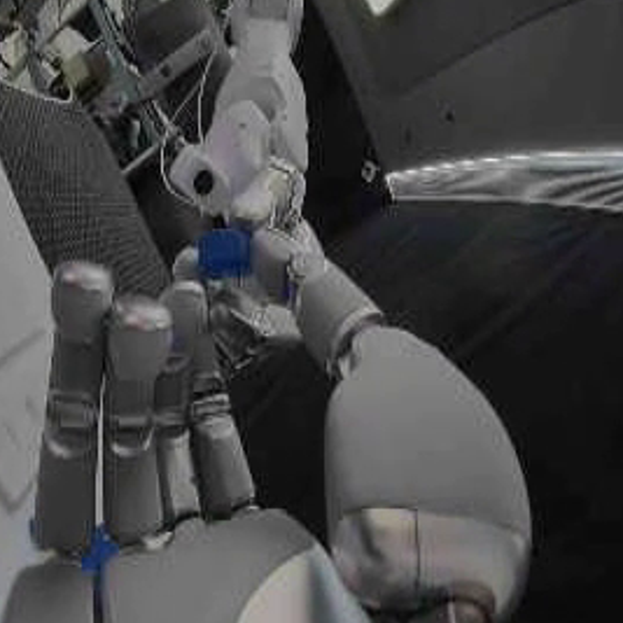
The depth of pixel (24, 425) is 0.150 meters.
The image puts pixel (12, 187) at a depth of 0.219 meters.
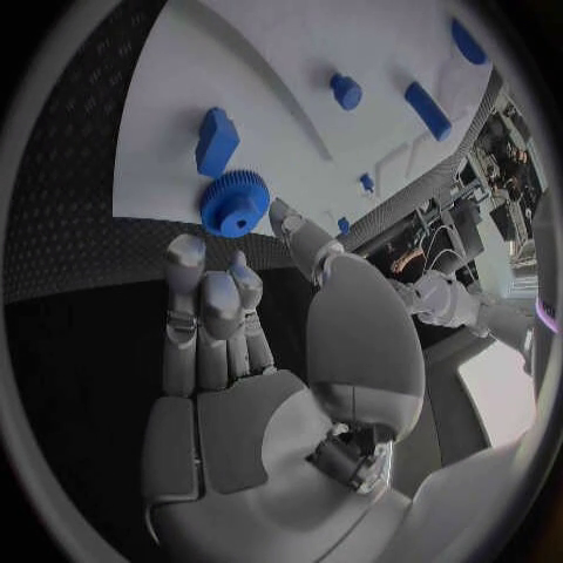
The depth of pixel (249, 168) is 0.109 meters.
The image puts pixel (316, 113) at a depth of 0.073 meters.
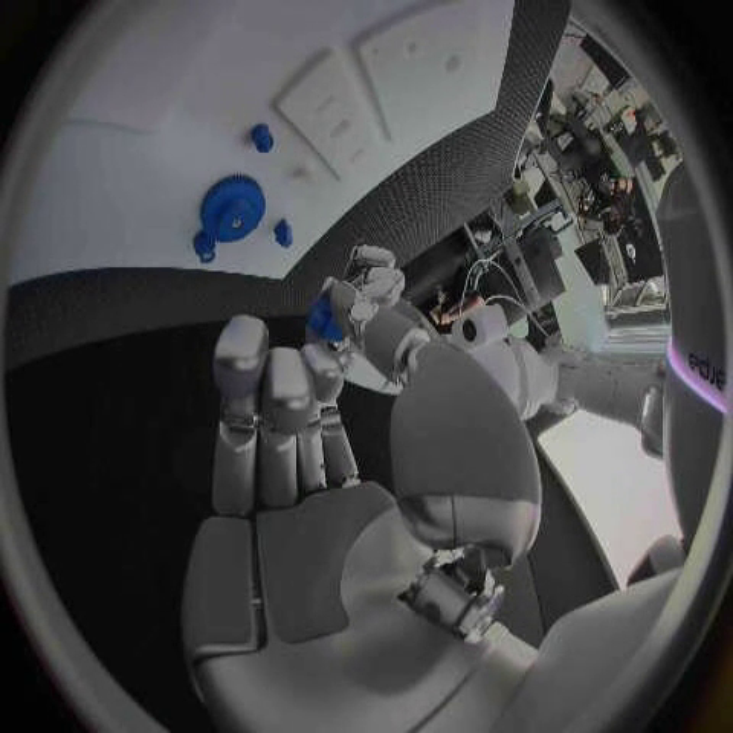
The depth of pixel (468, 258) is 1.311 meters.
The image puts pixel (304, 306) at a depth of 0.510 meters.
